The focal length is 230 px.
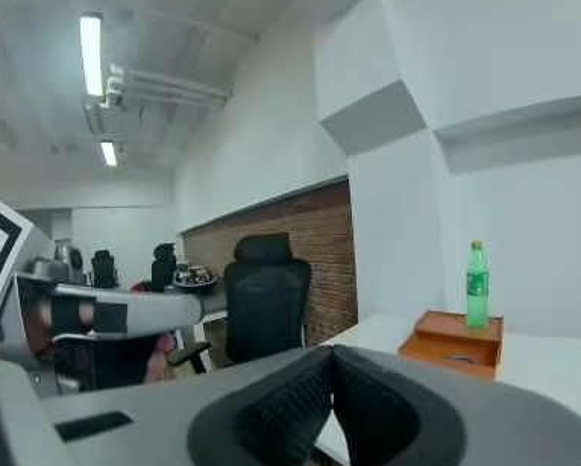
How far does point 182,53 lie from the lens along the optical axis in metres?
2.12

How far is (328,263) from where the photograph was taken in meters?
1.43

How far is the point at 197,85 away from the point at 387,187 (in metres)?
2.37

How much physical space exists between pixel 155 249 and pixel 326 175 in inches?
75.69

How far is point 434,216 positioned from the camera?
0.69 meters

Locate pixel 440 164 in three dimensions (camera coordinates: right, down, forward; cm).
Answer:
(54.3, -25.9, 70.7)

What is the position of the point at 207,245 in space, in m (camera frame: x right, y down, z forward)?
(-1.311, 0.186, 3.582)

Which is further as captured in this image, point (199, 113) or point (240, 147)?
point (199, 113)

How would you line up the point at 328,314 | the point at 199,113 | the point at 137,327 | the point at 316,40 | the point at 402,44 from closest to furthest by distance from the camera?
the point at 137,327 < the point at 402,44 < the point at 316,40 < the point at 328,314 < the point at 199,113

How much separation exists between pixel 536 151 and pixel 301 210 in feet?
4.49

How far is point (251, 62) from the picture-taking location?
1988 mm

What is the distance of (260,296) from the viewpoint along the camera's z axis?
1.17 meters

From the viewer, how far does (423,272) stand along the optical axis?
0.72 m

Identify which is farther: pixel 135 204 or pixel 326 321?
pixel 135 204

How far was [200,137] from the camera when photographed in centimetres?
327.2

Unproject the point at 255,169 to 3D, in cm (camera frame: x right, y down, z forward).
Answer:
(-29.4, -52.1, 187.0)

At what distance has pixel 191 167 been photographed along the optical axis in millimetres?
3725

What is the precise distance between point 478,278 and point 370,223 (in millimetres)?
510

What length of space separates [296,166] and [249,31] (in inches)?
62.70

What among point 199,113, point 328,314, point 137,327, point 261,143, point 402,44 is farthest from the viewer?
point 199,113

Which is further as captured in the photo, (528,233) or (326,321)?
(326,321)

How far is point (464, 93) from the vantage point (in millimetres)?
576

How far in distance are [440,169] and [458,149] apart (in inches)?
6.75
